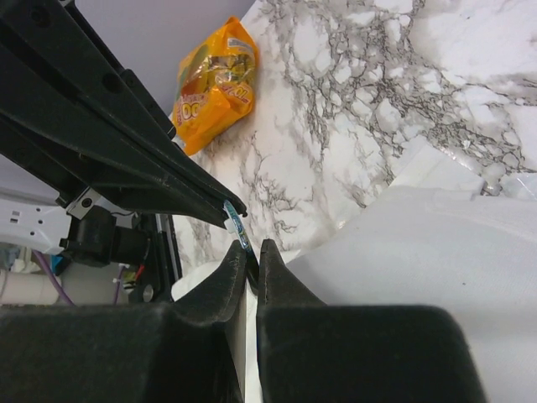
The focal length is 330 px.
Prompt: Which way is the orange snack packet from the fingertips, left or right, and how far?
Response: 7.1 centimeters left

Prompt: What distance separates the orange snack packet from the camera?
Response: 48.5 centimeters

